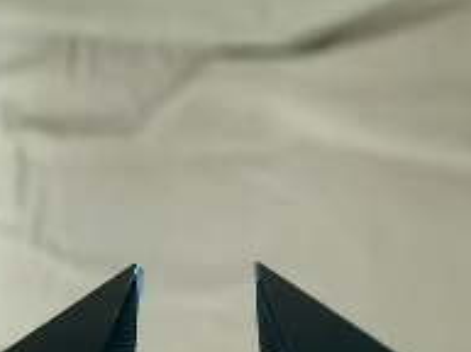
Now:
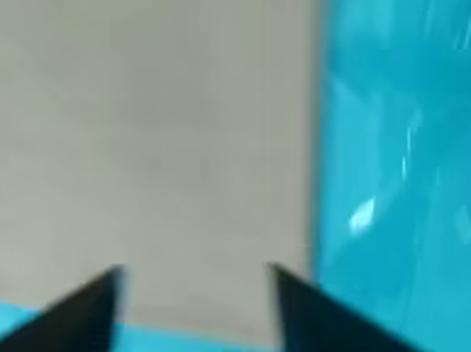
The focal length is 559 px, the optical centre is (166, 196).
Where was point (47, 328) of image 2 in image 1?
on the gripper
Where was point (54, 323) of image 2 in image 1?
on the gripper
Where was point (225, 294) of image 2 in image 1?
out of view
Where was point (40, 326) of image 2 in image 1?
on the gripper
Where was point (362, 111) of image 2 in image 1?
out of view
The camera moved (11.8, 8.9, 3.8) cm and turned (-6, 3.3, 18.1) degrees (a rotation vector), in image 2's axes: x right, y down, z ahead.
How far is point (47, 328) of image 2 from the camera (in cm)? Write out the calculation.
Same point in image 1: it moves with the camera, so can't triangulate
Depth by eye ≈ 12.1 cm
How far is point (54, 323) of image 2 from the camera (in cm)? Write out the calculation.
Same point in image 1: it moves with the camera, so can't triangulate
Depth by eye ≈ 12.4 cm
